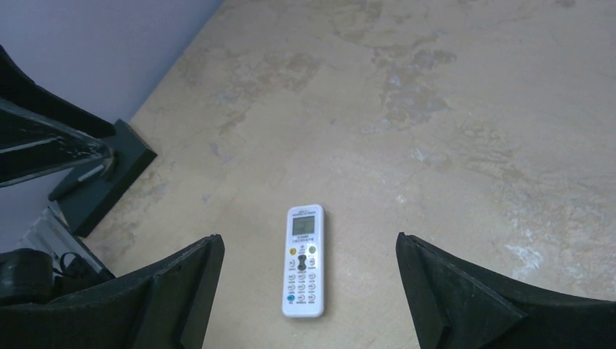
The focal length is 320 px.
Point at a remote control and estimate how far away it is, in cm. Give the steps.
Location: (304, 251)
Opposite edges: (303, 206), (303, 317)
Apparent span = 317 - 206 = 111 px
Physical span ~ 13.0 cm
Depth = focal length * physical span / apparent span = 320 * 13.0 / 111 = 37.5 cm
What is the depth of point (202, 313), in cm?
11.7
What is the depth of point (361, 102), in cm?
47.1
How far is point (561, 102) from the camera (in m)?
0.361
